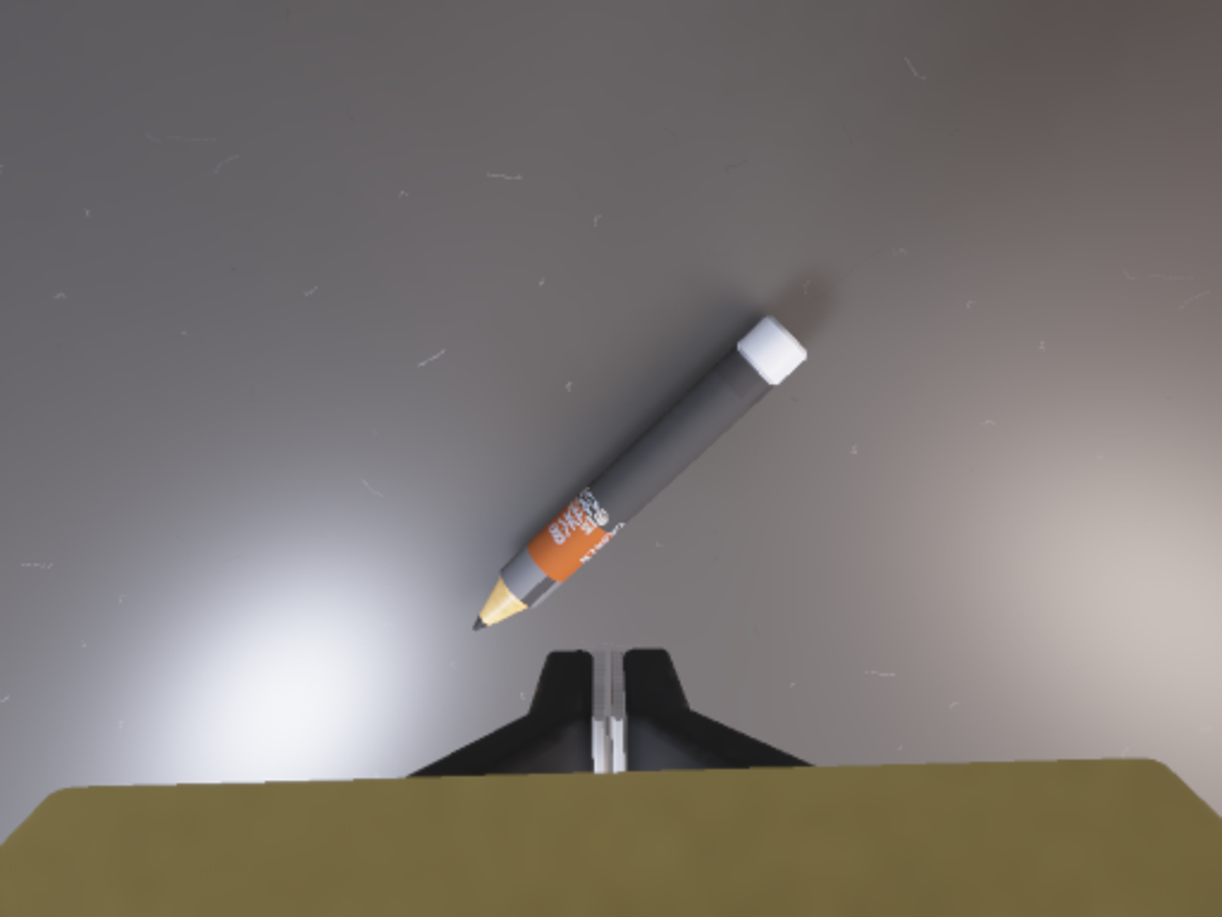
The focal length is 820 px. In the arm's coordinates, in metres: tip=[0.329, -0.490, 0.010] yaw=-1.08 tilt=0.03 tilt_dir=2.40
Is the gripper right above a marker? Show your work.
Marker: pixel (645, 469)
Going straight down, the gripper lands at: (613, 532)
Offset right in the picture ~ 0.007 m
Offset up in the picture ~ 0.018 m
Picture right, in the arm's axes = (cos(yaw), sin(yaw)) = (cos(-1.08), sin(-1.08)) = (0.471, -0.882)
Picture up, in the arm's axes = (-sin(yaw), cos(yaw)) = (0.882, 0.471)
Move = offset right * picture right + offset up * picture up = 0.007 * (0.471, -0.882) + 0.018 * (0.882, 0.471) = (0.019, 0.002) m
Goal = tip + move = (0.329, -0.490) + (0.019, 0.002) = (0.348, -0.488) m
Length of the move = sqrt(0.019**2 + 0.002**2) = 0.019 m
Lined up (within 0.02 m)? 0.019 < 0.02, so yes
